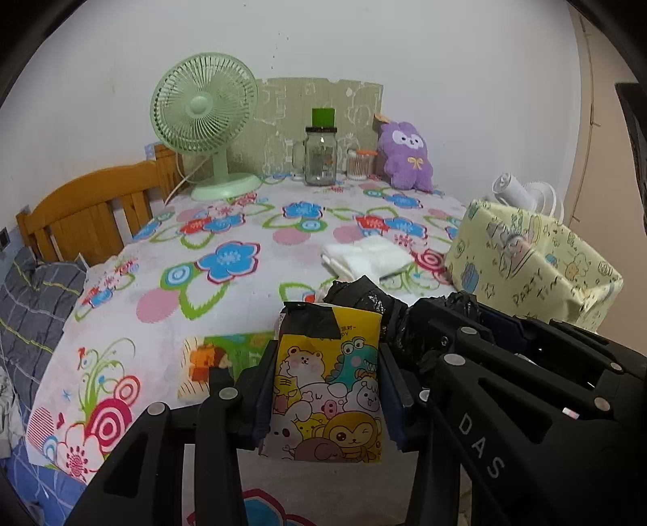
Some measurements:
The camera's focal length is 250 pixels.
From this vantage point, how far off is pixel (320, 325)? 110 mm
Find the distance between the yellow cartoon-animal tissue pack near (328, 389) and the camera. 95 mm
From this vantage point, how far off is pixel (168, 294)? 237 mm
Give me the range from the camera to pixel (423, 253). 318 mm
